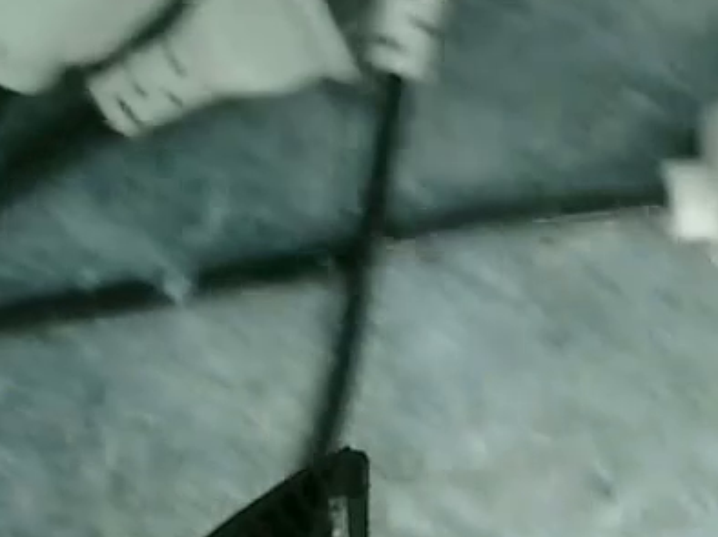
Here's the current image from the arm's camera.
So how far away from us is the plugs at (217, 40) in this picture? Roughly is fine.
13 cm
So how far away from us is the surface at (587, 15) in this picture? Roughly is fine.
13 cm
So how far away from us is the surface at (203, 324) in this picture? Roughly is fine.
15 cm
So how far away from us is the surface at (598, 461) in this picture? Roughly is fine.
15 cm
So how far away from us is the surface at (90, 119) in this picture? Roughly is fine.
14 cm
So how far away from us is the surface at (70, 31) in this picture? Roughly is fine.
13 cm
